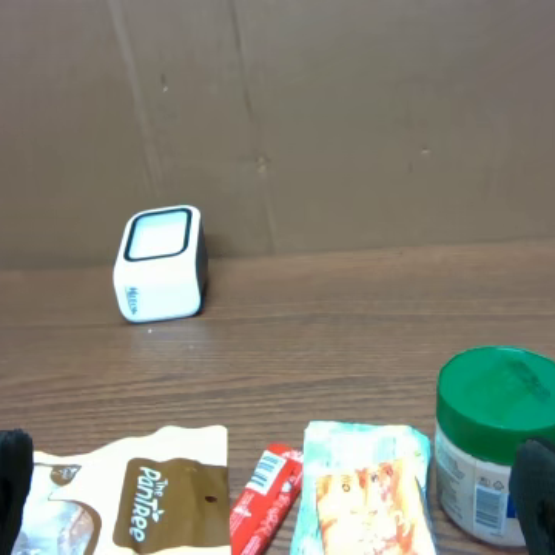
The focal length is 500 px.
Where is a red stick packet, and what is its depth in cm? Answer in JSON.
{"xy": [267, 498], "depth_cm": 30.1}
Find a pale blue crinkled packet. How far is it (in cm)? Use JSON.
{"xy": [346, 446], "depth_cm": 30.7}
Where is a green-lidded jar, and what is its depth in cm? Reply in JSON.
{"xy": [506, 390], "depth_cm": 24.8}
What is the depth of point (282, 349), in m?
0.458
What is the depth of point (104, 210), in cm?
68.9
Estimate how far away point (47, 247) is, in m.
0.739
